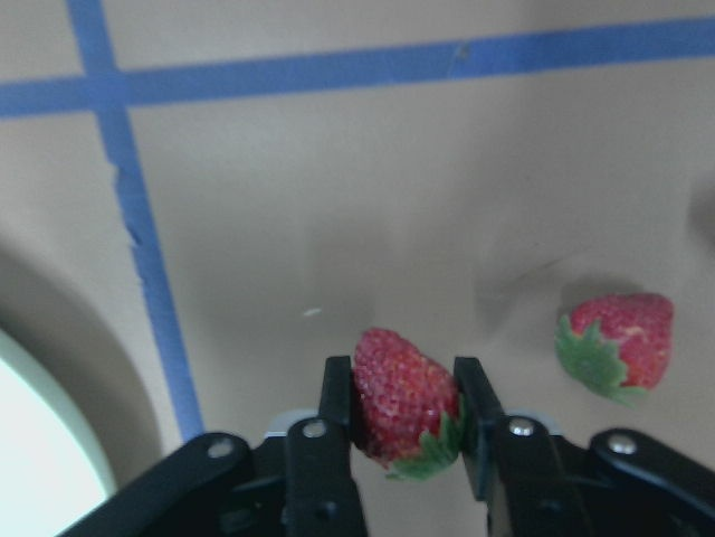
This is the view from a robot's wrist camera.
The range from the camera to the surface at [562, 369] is 17.5 cm.
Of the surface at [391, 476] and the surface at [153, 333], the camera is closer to the surface at [391, 476].
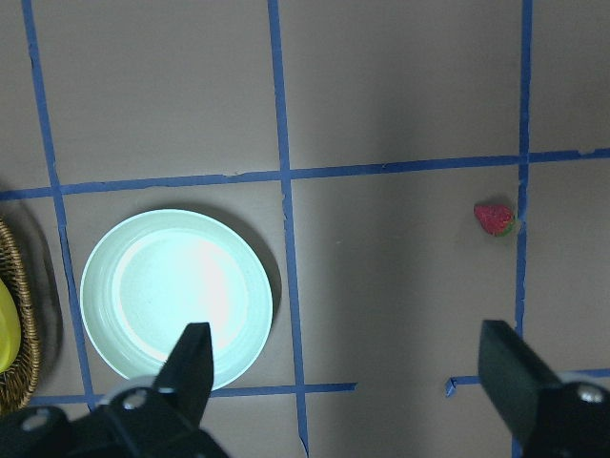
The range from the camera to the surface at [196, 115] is 44.3 cm.
